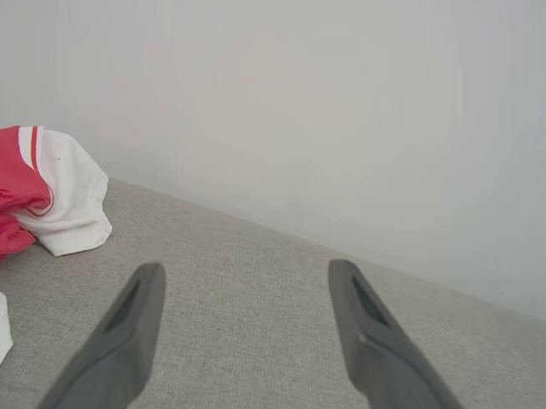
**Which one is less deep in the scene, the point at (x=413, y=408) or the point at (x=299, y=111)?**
Between the point at (x=299, y=111) and the point at (x=413, y=408), the nearer to the camera turns out to be the point at (x=413, y=408).

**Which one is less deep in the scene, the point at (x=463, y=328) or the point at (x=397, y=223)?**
Between the point at (x=397, y=223) and the point at (x=463, y=328), the nearer to the camera turns out to be the point at (x=463, y=328).

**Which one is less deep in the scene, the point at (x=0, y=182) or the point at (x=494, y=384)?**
Between the point at (x=494, y=384) and the point at (x=0, y=182), the nearer to the camera turns out to be the point at (x=0, y=182).

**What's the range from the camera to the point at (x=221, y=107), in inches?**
The point at (x=221, y=107) appears at a camera distance of 21.8 inches.

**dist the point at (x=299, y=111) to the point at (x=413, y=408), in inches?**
The distance of the point at (x=299, y=111) from the point at (x=413, y=408) is about 20.7 inches.

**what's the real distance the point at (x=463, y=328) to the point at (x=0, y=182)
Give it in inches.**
Measured in 3D, the distance from the point at (x=463, y=328) to the point at (x=0, y=182) is 14.8 inches.

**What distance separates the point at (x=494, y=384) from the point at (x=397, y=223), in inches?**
The direct distance between the point at (x=494, y=384) and the point at (x=397, y=223) works out to 14.5 inches.

